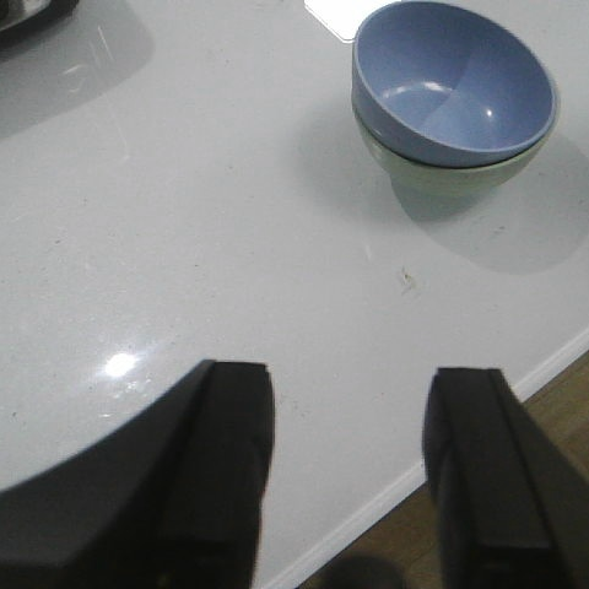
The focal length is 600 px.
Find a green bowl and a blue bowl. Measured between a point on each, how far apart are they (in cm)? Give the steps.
Green bowl: at (455, 179), depth ≈ 36.6 cm
Blue bowl: at (455, 80), depth ≈ 44.3 cm
Gap in the image plane ≈ 8.5 cm
Depth gap = 44.3 − 36.6 = 7.7 cm
Total distance = √(gap in the image plane² + depth gap²) = √(8.5² + 7.7²) = 11.5 cm
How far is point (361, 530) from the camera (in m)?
0.31
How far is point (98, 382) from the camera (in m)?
0.36
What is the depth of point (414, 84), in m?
0.44
